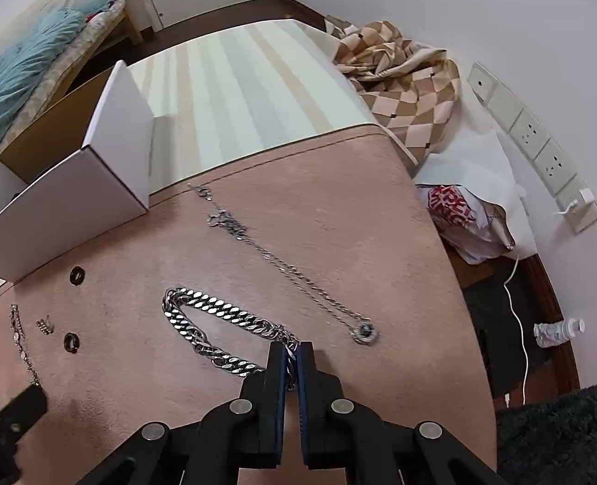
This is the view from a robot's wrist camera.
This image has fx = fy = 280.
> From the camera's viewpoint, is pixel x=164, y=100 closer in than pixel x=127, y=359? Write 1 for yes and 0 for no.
0
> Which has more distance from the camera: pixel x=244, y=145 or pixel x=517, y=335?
pixel x=517, y=335
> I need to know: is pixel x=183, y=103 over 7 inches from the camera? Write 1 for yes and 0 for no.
1
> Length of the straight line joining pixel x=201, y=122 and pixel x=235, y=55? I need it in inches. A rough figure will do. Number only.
5
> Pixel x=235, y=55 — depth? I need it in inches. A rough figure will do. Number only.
10
